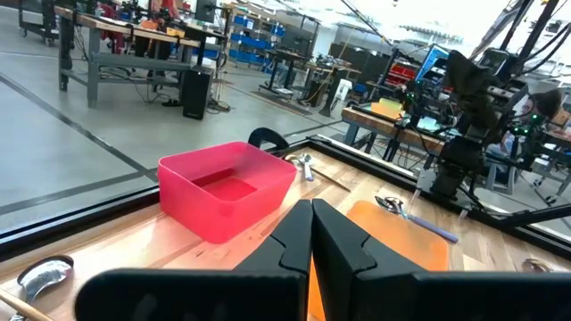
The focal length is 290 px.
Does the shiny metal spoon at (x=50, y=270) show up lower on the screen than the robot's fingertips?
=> yes
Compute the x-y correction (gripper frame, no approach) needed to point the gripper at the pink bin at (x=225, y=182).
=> left by 0.116 m, down by 0.142 m
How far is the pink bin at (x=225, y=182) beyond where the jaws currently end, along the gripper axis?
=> 0.351 m
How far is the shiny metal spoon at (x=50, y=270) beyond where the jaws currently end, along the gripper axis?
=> 0.108 m
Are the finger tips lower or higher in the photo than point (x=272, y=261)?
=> higher
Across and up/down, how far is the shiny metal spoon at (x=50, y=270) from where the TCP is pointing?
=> left by 0.220 m, down by 0.120 m
